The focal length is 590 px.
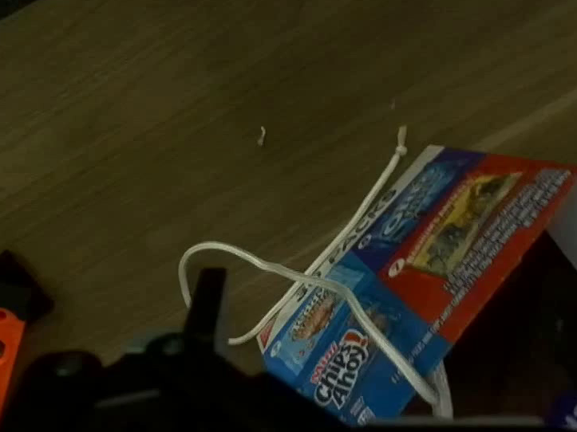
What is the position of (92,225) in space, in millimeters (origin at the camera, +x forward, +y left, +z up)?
(512, 173, -9)

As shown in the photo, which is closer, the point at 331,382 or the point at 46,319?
the point at 331,382

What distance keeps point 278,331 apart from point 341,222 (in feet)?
0.38

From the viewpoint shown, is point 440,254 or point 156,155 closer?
point 440,254

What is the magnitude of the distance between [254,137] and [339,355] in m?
0.21

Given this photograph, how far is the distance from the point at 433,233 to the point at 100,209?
287 mm

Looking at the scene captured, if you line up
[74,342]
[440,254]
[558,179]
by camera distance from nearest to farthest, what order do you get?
[558,179] < [440,254] < [74,342]

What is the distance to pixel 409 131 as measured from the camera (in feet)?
1.75

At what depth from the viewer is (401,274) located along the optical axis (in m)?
0.40

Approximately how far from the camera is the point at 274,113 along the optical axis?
1.680 feet

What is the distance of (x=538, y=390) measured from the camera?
0.54 meters

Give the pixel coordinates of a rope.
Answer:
(316, 281)

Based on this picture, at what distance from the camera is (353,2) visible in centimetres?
50.0

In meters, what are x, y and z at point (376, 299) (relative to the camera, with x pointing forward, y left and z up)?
(0.401, -0.060, -0.057)

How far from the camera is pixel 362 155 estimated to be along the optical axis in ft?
1.74

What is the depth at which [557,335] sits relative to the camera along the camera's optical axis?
0.15m

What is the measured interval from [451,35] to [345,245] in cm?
20.8

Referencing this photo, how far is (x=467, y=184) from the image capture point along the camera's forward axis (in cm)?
40.6
